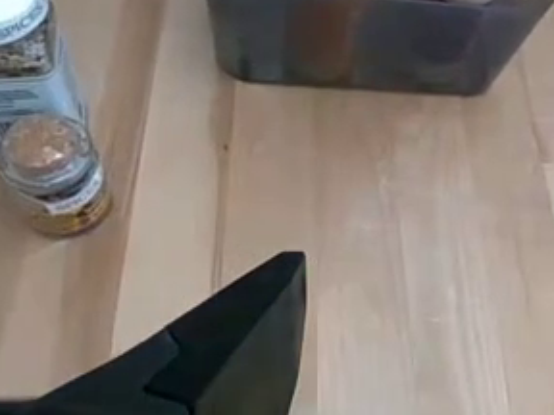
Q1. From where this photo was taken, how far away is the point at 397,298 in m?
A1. 0.319 meters

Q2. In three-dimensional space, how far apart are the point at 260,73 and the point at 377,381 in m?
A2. 0.186 meters

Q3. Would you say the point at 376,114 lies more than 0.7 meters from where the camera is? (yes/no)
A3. no

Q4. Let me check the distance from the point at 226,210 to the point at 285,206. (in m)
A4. 0.031 meters

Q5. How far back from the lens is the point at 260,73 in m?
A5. 0.371 meters

